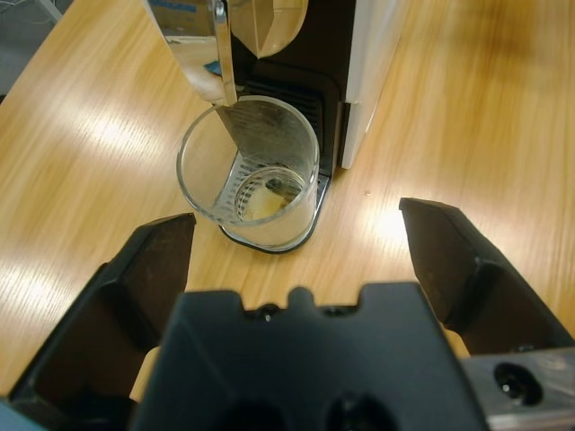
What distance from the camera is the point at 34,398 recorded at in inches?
1.96

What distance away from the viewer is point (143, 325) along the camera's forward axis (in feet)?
0.265

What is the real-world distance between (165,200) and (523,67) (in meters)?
0.374

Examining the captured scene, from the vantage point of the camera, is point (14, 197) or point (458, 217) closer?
point (458, 217)

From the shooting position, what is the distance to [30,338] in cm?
23.5

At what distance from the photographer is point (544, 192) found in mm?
225

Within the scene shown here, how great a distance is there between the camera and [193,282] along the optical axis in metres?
0.234

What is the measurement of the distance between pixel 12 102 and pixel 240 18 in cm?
39.9

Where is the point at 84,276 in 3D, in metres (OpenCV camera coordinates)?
(-0.193, 0.040, 0.244)

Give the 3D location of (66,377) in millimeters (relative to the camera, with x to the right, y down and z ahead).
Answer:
(-50, 32, 57)

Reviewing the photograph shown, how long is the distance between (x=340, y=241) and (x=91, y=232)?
0.236 meters

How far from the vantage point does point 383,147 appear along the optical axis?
0.816ft

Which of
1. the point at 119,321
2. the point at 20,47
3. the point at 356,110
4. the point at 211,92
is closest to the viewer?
the point at 119,321

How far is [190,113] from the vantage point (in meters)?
0.277

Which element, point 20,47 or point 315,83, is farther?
point 20,47

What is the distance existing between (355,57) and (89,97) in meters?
0.325

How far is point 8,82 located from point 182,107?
73.76 inches

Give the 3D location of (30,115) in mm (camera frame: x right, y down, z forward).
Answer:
(-304, -136, 297)

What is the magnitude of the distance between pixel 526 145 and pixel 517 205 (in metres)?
0.060

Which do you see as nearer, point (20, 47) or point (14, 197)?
point (14, 197)

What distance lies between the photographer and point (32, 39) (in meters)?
1.394

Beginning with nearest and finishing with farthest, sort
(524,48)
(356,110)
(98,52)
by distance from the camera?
(356,110) < (524,48) < (98,52)

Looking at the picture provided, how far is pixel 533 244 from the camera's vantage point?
8.50 inches
